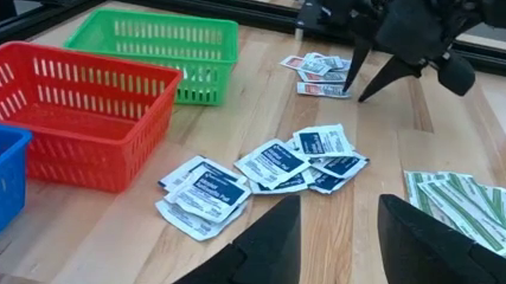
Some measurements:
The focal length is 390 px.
Work out how far the gripper fingertips are from the green basket at x=184, y=43.
1) 15.7 in
2) 31.5 in
Answer:
1
Tell me which way, left or right, the TCP should go for the white packet at x=274, y=162.
1) left
2) right
Answer:
1
